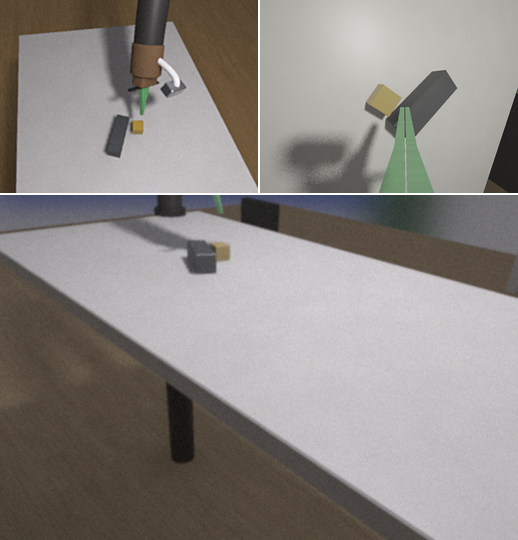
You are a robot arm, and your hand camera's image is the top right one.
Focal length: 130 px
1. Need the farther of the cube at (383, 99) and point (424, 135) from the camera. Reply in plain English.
Of the two, the cube at (383, 99) and point (424, 135), the farther is point (424, 135).
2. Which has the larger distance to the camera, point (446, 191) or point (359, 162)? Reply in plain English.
From the camera's viewpoint, the farther of point (446, 191) and point (359, 162) is point (446, 191).
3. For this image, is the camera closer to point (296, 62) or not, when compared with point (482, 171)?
Yes.
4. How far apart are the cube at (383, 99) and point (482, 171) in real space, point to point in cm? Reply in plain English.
The distance from the cube at (383, 99) to point (482, 171) is 30.6 cm.
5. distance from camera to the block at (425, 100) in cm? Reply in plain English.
The depth of the block at (425, 100) is 17.3 cm.
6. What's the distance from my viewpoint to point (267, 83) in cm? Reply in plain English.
The estimated depth of point (267, 83) from the camera is 15.6 cm.
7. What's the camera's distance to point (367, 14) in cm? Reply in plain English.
The z-distance from the camera to point (367, 14) is 17.6 cm.
